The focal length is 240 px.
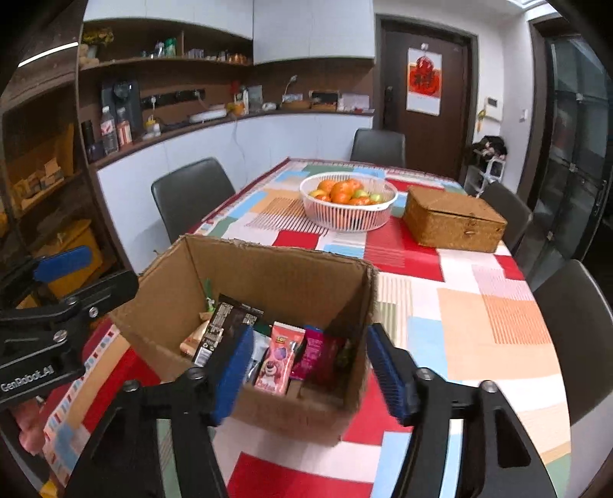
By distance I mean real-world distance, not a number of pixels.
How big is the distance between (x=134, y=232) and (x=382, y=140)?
1.621 m

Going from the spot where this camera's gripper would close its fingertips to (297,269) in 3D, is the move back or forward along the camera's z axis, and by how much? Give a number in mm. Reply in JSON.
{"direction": "forward", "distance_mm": 116}

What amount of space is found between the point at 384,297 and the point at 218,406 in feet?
1.176

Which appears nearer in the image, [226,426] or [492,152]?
[226,426]

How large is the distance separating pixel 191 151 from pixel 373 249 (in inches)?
44.39

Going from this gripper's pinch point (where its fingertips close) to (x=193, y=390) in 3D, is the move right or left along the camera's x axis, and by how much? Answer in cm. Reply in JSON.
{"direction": "left", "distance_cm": 4.1}

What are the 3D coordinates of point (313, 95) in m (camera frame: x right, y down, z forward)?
(0.032, -1.522, 1.745)

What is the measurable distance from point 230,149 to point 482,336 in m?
1.636

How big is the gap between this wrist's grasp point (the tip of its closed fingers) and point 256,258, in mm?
142

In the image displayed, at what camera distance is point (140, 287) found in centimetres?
20.3

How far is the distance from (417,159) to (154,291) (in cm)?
249.7

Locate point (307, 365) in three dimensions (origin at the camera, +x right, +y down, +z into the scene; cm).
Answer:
(-0.3, 12.0, 26.1)

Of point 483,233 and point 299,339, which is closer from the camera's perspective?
point 299,339

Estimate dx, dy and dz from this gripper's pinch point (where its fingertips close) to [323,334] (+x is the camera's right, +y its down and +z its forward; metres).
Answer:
(0.016, 0.052, 0.157)

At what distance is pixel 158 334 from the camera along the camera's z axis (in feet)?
0.760

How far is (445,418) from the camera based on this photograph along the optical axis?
0.052 metres

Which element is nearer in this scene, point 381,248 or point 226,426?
point 226,426

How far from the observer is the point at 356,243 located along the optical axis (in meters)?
0.515

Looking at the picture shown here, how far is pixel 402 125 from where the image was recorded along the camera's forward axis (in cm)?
189.8

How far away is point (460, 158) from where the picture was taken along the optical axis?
1824mm

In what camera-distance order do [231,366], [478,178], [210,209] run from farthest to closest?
1. [478,178]
2. [210,209]
3. [231,366]

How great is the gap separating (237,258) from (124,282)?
16.1 cm

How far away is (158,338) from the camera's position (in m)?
0.232

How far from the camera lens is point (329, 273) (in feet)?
0.779

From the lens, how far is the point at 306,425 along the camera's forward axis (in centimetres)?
14.4

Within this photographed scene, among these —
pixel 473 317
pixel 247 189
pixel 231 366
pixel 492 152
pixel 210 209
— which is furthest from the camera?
pixel 492 152

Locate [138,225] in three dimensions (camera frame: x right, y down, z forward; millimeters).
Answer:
(-775, -175, 850)
